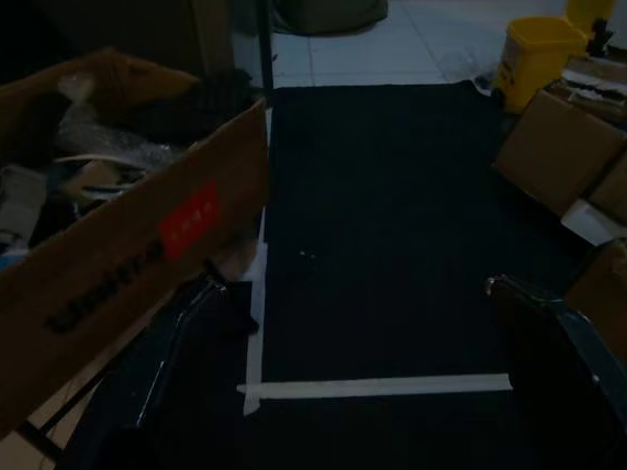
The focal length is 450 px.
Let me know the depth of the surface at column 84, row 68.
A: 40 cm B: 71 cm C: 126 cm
B

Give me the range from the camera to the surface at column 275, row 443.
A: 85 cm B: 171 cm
A

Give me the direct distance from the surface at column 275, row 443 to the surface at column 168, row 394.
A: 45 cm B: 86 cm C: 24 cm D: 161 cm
B

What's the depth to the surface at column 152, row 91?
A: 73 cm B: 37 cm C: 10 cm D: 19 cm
A

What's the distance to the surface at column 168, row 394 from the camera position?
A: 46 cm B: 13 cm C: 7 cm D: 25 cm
C

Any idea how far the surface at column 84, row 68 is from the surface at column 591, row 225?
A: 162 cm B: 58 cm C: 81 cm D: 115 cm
D

